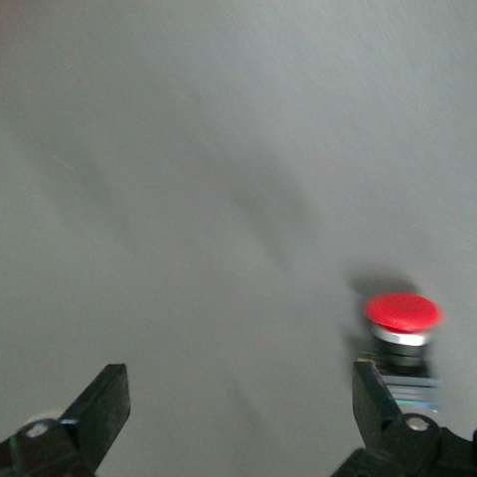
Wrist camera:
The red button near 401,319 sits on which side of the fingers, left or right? right
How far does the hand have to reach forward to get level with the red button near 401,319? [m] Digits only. 0.05
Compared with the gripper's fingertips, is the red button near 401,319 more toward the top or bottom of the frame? top
